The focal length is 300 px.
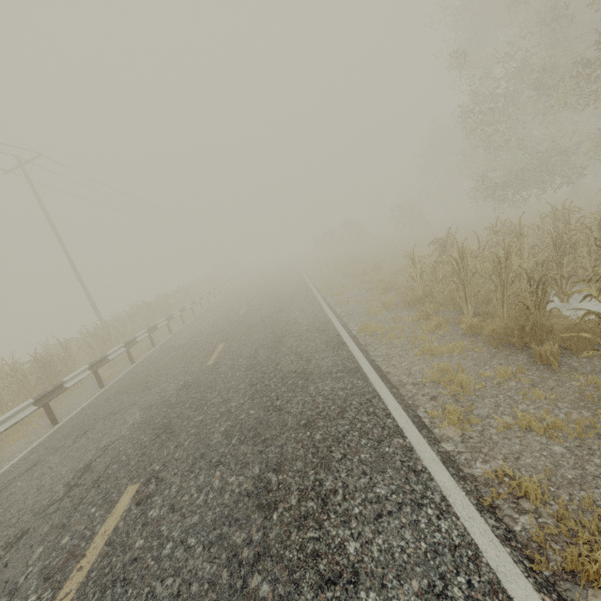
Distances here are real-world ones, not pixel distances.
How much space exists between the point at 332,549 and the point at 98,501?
3.22 metres

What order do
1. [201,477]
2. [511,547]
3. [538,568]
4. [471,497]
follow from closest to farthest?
[538,568] < [511,547] < [471,497] < [201,477]

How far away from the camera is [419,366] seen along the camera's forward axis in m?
5.37

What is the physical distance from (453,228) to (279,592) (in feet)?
82.9

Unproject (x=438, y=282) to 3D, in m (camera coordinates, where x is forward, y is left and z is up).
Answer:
(8.12, -3.72, 0.49)

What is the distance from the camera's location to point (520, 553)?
2.22 metres

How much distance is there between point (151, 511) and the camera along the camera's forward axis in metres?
3.43

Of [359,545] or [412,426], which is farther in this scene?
[412,426]

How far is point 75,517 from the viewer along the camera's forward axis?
3.69 m

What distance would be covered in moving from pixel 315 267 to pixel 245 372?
20.5 m

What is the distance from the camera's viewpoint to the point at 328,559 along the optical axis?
243cm

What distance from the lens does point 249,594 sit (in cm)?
232

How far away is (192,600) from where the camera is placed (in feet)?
7.81

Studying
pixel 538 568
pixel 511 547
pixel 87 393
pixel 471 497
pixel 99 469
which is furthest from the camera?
pixel 87 393

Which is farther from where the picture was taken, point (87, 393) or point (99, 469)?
point (87, 393)

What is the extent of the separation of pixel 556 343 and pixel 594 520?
123 inches

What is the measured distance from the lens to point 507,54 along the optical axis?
42.8 feet

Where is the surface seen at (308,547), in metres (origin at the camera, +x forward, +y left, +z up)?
(2.57, -0.07, -2.11)

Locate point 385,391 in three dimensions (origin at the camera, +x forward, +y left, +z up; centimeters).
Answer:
(465, -131, -140)

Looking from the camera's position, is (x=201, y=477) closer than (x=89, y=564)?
No

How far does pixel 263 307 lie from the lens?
13883 mm
